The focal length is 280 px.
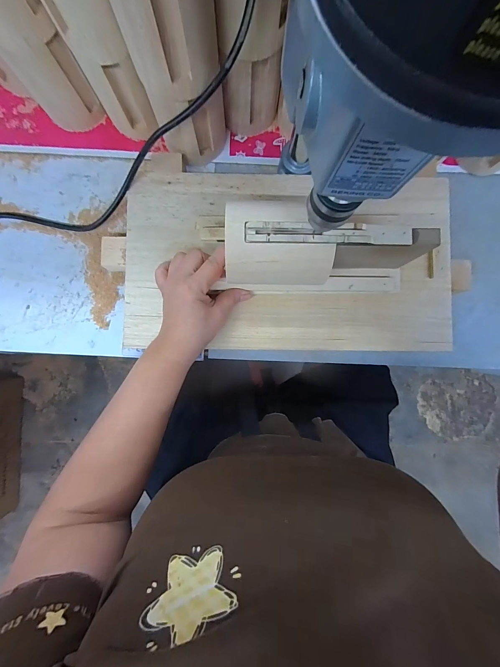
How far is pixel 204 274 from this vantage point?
274 millimetres

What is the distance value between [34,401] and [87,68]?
1.096 metres

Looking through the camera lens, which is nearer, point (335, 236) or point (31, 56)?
point (335, 236)

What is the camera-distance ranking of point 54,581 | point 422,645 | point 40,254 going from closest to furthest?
point 422,645 → point 54,581 → point 40,254

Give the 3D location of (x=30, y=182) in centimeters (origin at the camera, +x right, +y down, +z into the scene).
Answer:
(-29.0, -19.9, 36.9)

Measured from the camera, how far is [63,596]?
18.3 centimetres

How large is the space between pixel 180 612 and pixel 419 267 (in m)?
0.382

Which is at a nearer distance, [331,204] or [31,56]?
[331,204]

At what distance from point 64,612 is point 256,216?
12.24 inches

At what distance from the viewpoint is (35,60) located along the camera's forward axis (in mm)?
286

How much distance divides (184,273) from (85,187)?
0.216 meters

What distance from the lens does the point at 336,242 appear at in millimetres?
246

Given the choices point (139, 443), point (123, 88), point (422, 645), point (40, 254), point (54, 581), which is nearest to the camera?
point (422, 645)

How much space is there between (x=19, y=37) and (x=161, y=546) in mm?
452

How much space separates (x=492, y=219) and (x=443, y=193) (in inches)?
3.71

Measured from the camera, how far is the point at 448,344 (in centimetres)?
33.4

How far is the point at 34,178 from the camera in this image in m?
0.369

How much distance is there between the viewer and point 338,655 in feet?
0.381

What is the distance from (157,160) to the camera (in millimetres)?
341

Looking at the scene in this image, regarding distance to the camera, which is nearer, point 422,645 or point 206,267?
point 422,645

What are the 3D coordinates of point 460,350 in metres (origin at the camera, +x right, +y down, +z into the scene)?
(0.274, 0.022, 0.364)

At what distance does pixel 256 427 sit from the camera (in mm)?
368

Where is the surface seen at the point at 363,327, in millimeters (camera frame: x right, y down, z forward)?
(136, -8, 336)
